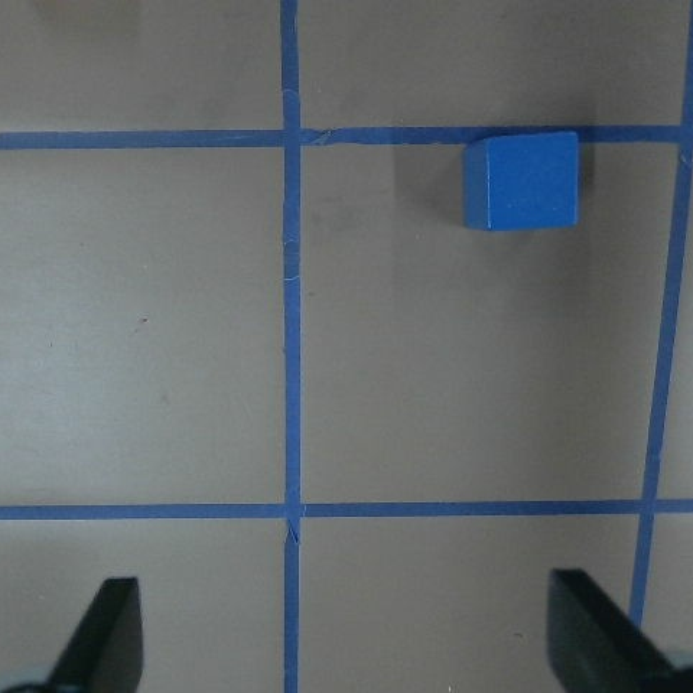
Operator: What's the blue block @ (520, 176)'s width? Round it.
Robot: 6 cm
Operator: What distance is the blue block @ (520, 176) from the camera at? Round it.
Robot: 36 cm
